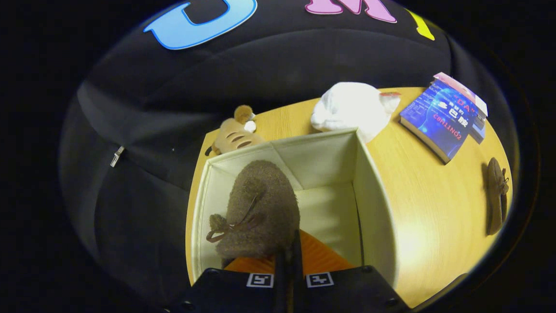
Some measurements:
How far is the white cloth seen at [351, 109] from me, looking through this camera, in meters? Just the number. 0.239
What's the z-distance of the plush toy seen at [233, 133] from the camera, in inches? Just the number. 15.9
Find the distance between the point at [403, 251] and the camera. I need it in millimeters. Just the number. 153
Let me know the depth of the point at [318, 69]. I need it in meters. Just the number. 0.422
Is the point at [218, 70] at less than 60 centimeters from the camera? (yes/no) yes
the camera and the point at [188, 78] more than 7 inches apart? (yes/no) yes
